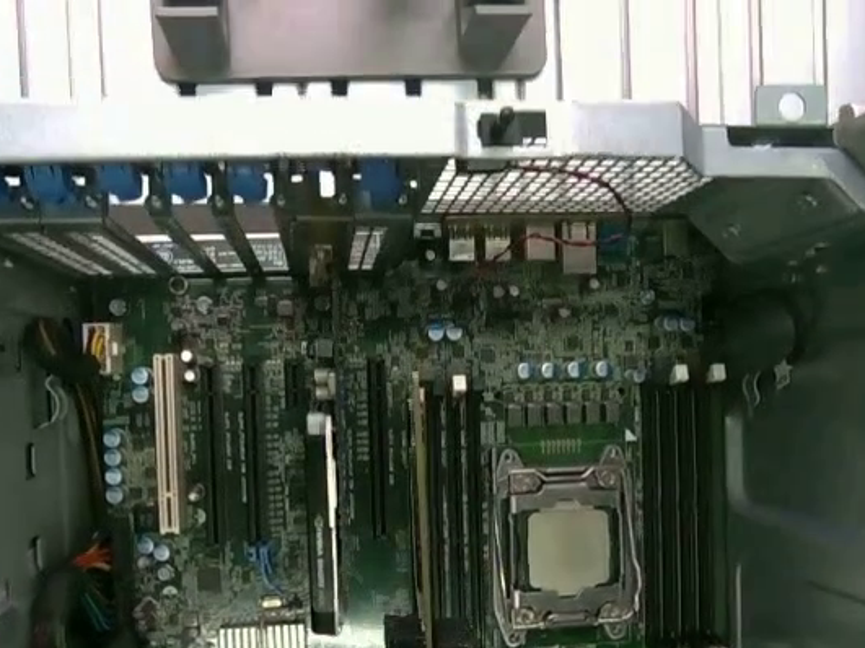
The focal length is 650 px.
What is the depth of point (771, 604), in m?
0.314
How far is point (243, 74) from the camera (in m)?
0.331
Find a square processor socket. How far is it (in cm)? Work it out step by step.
Location: (566, 547)
Edge pixels: (562, 467), (569, 626)
Size in the image = √((569 − 562)² + (626 − 467)²) = 159 px
Real size ≈ 8.3 cm
Distance from the camera = focal length × real size / size in the image = 650 × 8.3 / 159 = 33.9 cm
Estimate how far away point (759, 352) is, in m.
0.315
